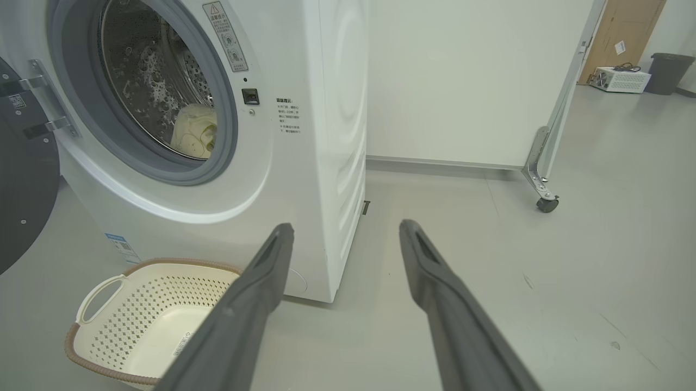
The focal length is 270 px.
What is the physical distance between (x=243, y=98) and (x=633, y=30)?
3.342m

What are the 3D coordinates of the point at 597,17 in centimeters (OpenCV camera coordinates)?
(72.2, -51.9, 73.7)

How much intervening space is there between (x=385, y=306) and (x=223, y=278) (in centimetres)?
36.6

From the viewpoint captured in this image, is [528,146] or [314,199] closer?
[314,199]

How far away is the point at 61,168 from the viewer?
551 millimetres

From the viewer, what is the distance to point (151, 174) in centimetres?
51.6

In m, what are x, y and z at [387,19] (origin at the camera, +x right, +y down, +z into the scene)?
(0.125, -0.555, 0.834)

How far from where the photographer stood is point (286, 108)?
0.354m

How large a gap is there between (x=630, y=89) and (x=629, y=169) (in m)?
1.923

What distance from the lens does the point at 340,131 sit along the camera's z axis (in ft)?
1.593

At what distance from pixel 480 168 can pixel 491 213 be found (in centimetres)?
31.1

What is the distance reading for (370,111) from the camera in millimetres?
1012

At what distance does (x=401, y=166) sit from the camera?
1.192 m

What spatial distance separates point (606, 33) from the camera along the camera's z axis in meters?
2.179

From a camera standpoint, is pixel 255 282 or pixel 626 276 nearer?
pixel 255 282

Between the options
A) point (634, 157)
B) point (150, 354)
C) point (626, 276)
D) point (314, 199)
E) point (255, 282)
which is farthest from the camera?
point (634, 157)

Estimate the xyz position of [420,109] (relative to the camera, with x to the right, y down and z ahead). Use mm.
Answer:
(263, -315, 976)

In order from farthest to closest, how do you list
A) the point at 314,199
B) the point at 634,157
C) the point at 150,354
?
1. the point at 634,157
2. the point at 150,354
3. the point at 314,199

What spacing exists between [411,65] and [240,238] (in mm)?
764

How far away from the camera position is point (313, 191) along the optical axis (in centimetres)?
42.6

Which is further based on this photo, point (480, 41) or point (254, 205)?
point (480, 41)

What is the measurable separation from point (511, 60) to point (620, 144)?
1.022 meters

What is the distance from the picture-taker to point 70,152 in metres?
0.508
